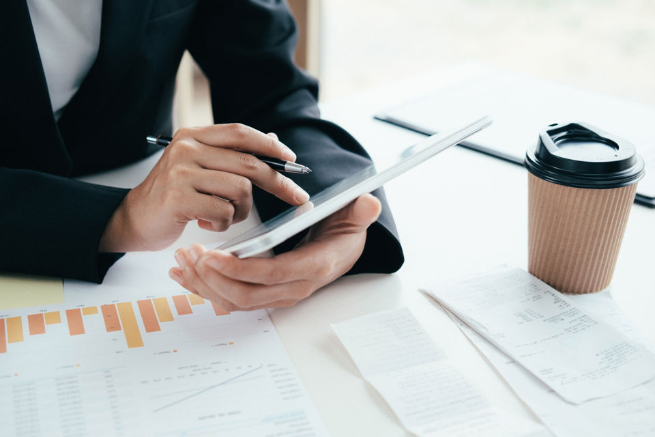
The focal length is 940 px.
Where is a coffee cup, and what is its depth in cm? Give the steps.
Position in the image: (578, 205)
Endpoints: (569, 292), (587, 124)
Apparent size = √((587 - 569)² + (292 - 124)²) = 169 px
Physical size ≈ 12.6 cm
Distance = focal length × physical size / apparent size = 940 × 12.6 / 169 = 70.1 cm
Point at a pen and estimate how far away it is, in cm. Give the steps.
Position in the image: (267, 160)
Endpoints: (145, 138), (310, 171)
Apparent size = √((310 - 145)² + (171 - 138)²) = 168 px
Physical size ≈ 12.6 cm
Distance = focal length × physical size / apparent size = 940 × 12.6 / 168 = 70.5 cm
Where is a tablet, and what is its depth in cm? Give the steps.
Position in the image: (345, 193)
Endpoints: (218, 248), (490, 117)
Apparent size = √((490 - 218)² + (248 - 117)²) = 302 px
Physical size ≈ 20.6 cm
Distance = focal length × physical size / apparent size = 940 × 20.6 / 302 = 64.1 cm
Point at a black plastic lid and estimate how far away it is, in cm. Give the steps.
Position in the image: (583, 157)
Endpoints: (527, 150), (643, 165)
Apparent size = √((643 - 527)² + (165 - 150)²) = 117 px
Physical size ≈ 8.6 cm
Distance = focal length × physical size / apparent size = 940 × 8.6 / 117 = 69.1 cm
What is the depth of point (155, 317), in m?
0.675
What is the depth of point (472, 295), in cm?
70.5
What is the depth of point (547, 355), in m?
0.642
